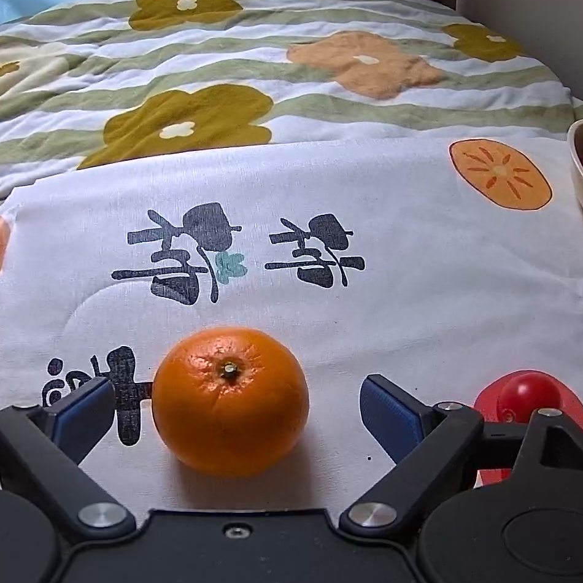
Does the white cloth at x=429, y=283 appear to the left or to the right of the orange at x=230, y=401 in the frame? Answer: Right.
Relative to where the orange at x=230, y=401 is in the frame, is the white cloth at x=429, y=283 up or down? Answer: Up.
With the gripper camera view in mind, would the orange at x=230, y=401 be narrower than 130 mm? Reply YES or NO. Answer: YES.
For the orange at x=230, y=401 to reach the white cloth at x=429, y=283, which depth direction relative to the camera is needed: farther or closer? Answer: Farther.
